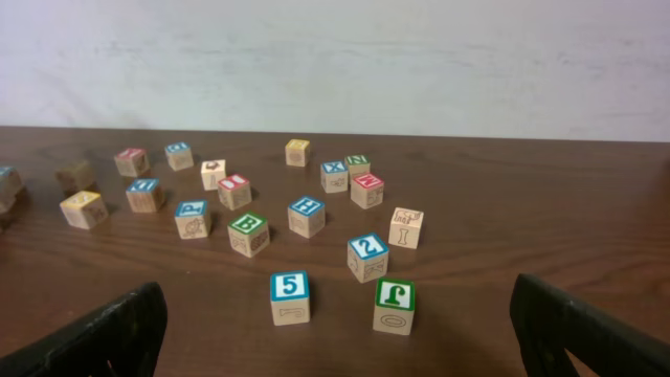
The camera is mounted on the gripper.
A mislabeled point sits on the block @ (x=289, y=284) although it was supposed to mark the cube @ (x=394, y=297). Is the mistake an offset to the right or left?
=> Left.
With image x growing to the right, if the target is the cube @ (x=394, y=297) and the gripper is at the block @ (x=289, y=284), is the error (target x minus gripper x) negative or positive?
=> Positive.
